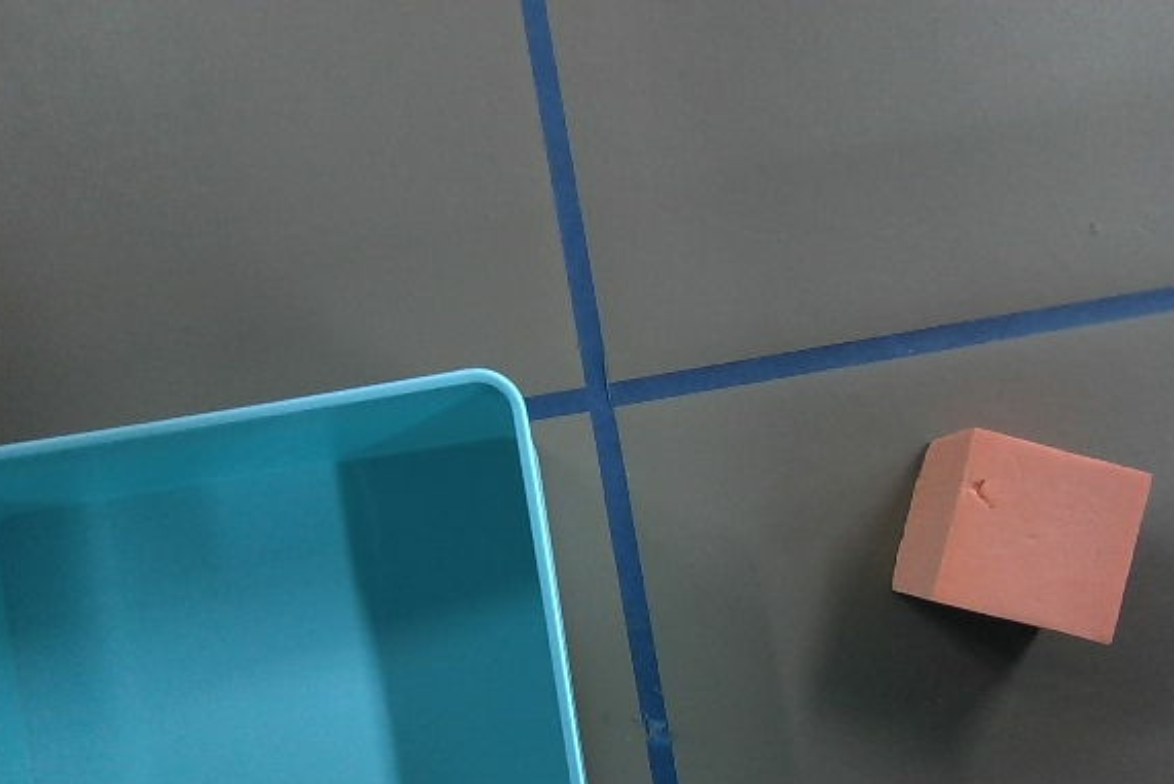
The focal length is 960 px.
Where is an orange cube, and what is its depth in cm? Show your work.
Position in the image: (1020, 533)
Edge pixels: (912, 504), (1132, 558)
Size in the image = sqrt((1132 - 912)^2 + (558 - 504)^2) = 227 px
Physical size: about 7.7 cm
Distance = focal length * physical size / size in the image = 960 * 7.7 / 227 = 32.6 cm
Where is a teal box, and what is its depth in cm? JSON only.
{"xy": [274, 741], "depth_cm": 38.1}
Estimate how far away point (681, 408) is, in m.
0.382
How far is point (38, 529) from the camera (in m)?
0.383
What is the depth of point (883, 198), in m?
0.382
